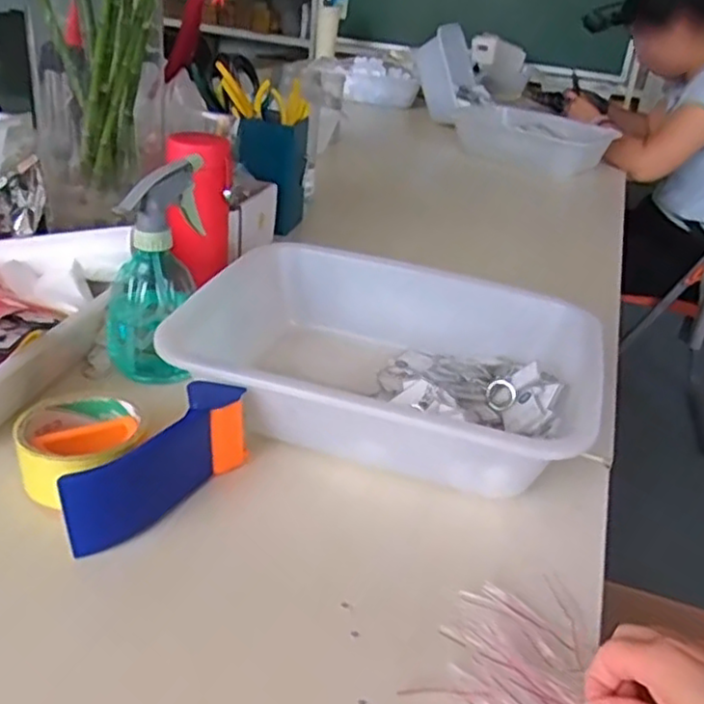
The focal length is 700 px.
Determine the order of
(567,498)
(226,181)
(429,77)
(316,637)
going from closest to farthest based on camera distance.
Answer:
1. (316,637)
2. (567,498)
3. (226,181)
4. (429,77)

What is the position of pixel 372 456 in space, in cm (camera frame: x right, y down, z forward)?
(1.6, 7.9, 52.9)

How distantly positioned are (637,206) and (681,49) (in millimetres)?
383

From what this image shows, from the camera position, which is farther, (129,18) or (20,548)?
(129,18)

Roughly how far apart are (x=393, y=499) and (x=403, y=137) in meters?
1.376

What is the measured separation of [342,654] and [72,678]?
146 millimetres

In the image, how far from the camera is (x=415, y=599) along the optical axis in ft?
1.435

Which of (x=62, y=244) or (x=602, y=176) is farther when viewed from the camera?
(x=602, y=176)

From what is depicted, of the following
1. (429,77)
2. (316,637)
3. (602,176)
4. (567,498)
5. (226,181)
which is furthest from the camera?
(429,77)

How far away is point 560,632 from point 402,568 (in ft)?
0.339

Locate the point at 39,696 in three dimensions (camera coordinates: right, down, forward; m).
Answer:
(-0.162, 0.178, 0.362)

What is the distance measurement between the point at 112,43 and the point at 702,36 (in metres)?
1.456

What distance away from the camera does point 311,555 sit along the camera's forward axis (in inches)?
18.09

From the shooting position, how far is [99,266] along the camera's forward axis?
628 millimetres

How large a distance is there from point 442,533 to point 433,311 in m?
0.268

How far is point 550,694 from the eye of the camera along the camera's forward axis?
385mm

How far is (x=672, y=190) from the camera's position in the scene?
5.477ft

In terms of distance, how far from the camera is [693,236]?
168.9 centimetres

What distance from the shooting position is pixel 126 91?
2.209 feet

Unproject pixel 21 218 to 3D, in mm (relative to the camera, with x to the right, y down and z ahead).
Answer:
(-344, -139, 730)

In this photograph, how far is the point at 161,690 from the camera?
0.374 meters

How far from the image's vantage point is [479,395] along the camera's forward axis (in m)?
0.594
